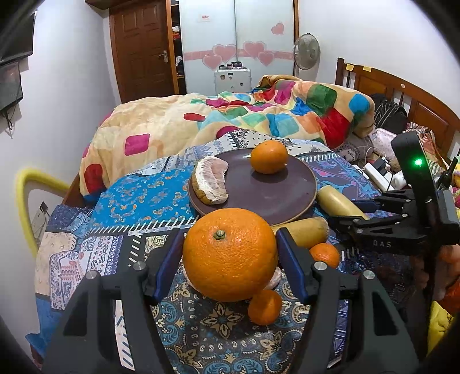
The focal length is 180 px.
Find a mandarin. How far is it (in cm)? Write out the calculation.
Location: (269, 156)
Edges: (262, 142), (275, 173)
Apparent span = sqrt((275 - 262)**2 + (173 - 142)**2) = 34 px
Real span ~ 5.4 cm
Depth = focal length * real span / apparent span = 180 * 5.4 / 34 = 28.6 cm
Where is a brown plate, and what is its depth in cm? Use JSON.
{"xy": [276, 198], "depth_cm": 24.8}
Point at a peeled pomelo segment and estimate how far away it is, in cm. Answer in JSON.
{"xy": [210, 182], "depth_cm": 24.8}
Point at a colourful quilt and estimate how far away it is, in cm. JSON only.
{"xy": [259, 118], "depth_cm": 59.2}
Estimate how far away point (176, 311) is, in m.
0.138
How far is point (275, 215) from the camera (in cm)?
21.7
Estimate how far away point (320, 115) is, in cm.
63.3
